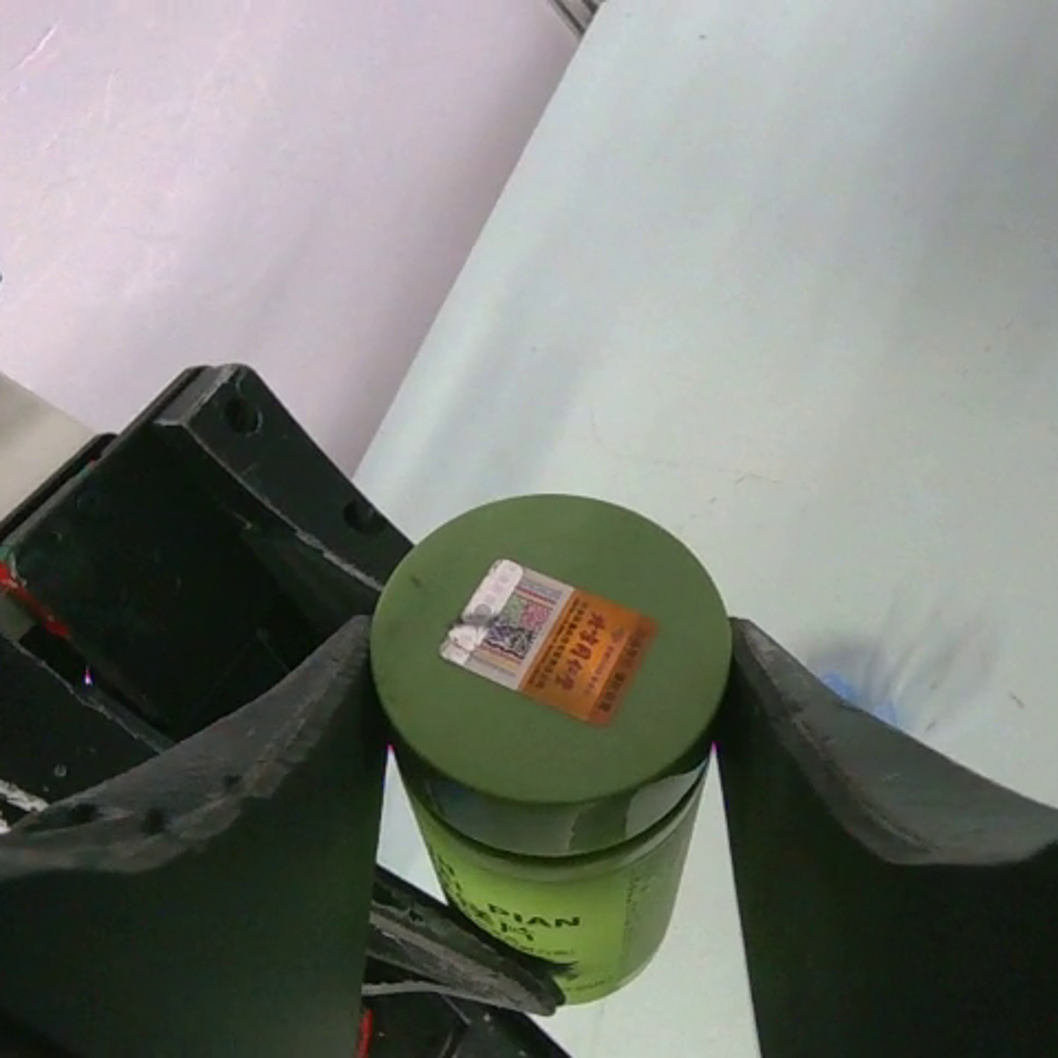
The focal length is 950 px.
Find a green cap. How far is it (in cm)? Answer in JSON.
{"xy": [549, 596], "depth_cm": 13.1}
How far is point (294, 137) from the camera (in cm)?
73.4
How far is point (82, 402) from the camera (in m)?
0.682
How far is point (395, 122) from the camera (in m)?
0.787
